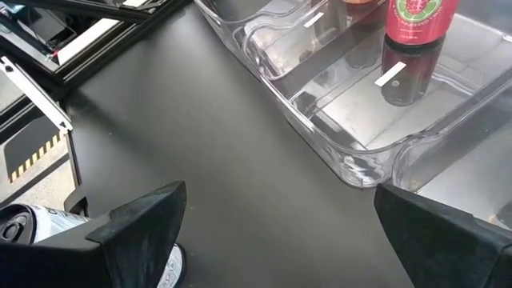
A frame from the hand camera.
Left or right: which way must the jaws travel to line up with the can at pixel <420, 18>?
Looks like right.
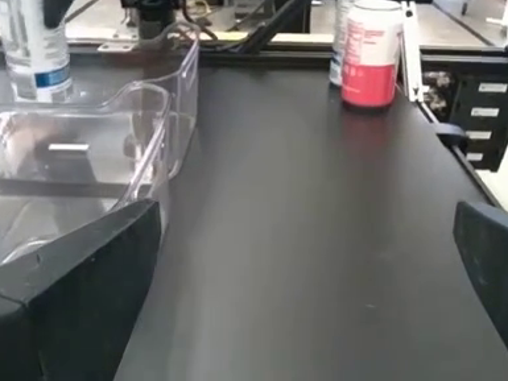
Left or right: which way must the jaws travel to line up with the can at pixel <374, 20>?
Looks like right.
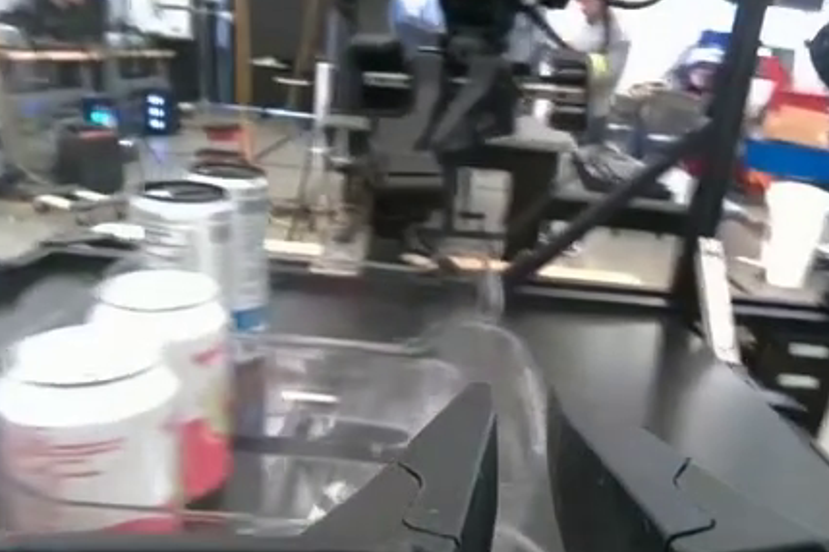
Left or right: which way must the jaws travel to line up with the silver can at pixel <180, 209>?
Looks like left.
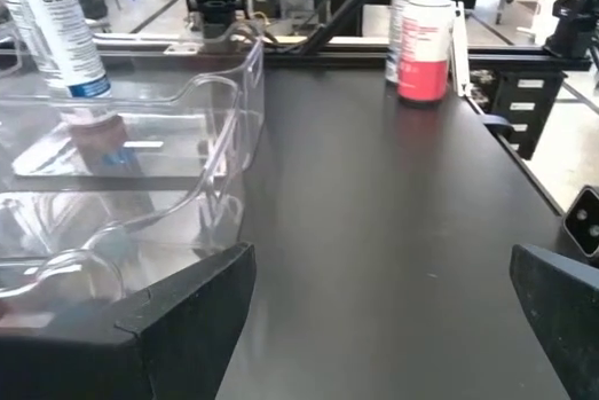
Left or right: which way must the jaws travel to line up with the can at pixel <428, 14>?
Looks like right.
